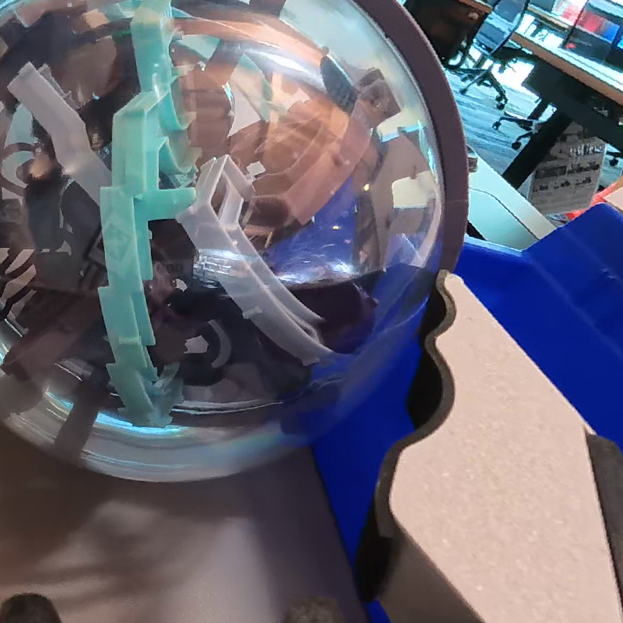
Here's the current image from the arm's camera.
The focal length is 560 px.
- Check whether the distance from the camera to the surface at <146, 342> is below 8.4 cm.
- no
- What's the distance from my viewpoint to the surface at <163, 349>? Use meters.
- It's roughly 0.122 m from the lens.
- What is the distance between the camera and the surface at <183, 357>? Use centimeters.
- It's roughly 12.4 cm from the lens.
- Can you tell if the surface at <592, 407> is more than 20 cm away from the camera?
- yes
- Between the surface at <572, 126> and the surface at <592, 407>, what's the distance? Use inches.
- About 101.0 in, straight-line.
